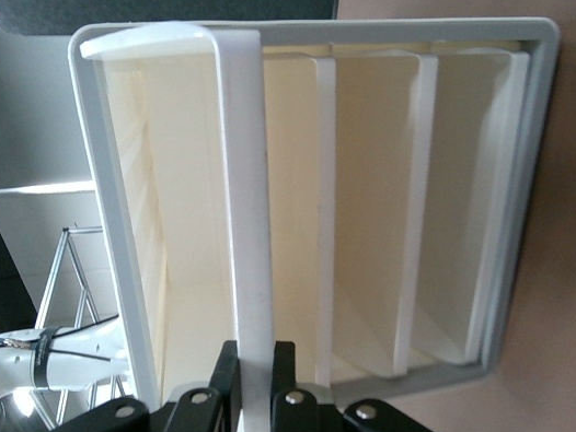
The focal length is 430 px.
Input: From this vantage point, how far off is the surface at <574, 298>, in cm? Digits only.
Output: 27.7
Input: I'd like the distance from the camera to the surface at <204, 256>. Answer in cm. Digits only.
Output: 42.2
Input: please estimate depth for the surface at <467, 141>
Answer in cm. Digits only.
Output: 32.8
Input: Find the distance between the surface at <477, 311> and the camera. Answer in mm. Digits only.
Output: 343
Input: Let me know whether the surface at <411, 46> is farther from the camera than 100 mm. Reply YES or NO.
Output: YES
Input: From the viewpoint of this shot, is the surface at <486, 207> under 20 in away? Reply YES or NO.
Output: YES
